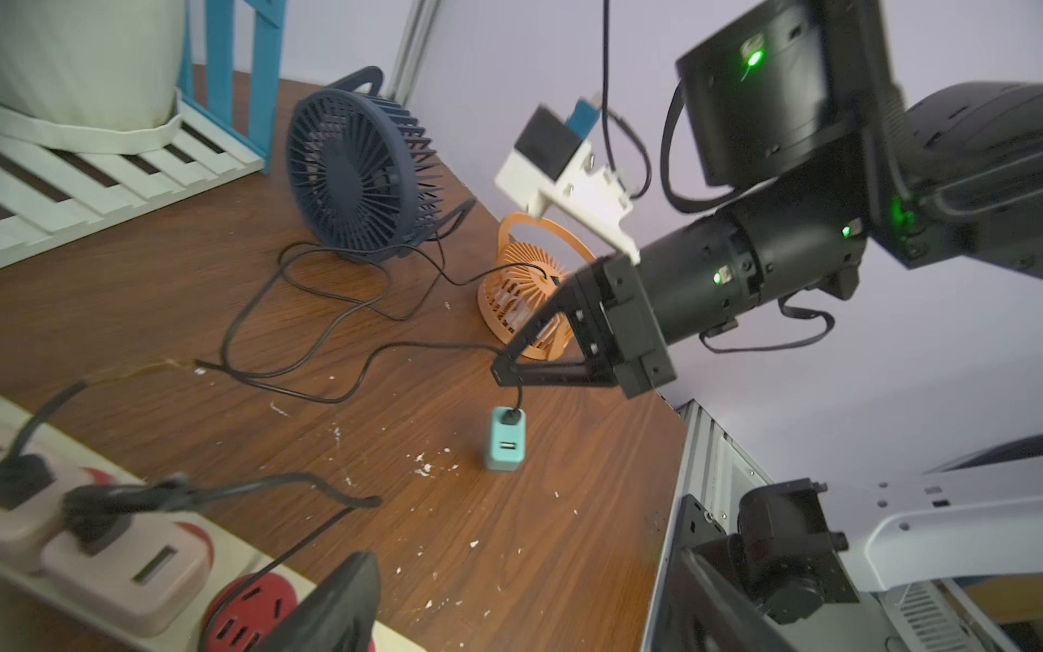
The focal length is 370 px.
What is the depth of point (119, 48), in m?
0.233
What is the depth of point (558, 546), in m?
0.323
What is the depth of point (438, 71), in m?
0.603
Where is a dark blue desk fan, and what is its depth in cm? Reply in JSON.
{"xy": [350, 170], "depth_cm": 31.8}
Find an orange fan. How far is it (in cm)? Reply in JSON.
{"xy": [522, 293], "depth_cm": 40.0}
